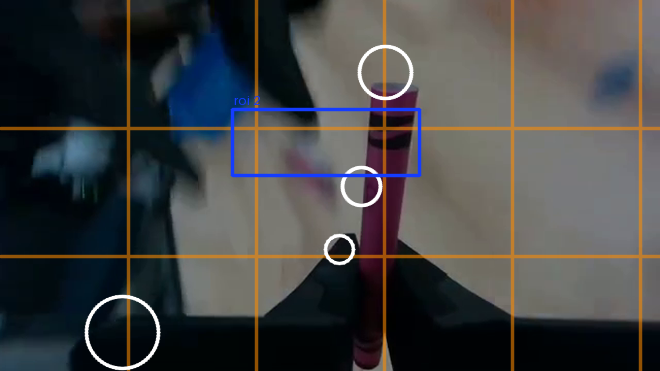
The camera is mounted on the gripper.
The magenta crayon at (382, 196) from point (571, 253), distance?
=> Approximately 199 mm
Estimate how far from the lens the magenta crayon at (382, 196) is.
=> Approximately 71 mm
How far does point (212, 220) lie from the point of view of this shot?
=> Approximately 451 mm
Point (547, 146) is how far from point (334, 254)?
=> Approximately 220 mm
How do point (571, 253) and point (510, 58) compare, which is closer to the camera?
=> Point (571, 253)
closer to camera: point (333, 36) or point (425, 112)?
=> Point (425, 112)
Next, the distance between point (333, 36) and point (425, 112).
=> Approximately 198 mm
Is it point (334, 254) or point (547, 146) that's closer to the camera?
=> Point (334, 254)
